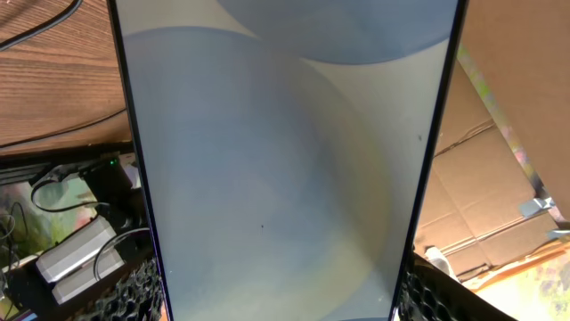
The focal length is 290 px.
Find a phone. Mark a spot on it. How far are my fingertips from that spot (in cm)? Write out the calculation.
Where the fingertips would meet: pixel (282, 263), depth ≈ 9.5 cm
Phone: pixel (286, 90), depth ≈ 7.0 cm
Forward = object depth - fingertip depth = 7.0 - 9.5 = -2.5 cm
Right of the fingertips ≈ 0.1 cm
Down from the fingertips ≈ -5.1 cm
Straight-line distance = sqrt(forward^2 + right^2 + down^2) = sqrt((-2.5)^2 + 0.1^2 + (-5.1)^2) = 5.7 cm
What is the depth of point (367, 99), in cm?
7.1
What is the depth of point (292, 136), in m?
0.074
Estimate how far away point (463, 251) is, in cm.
91.5
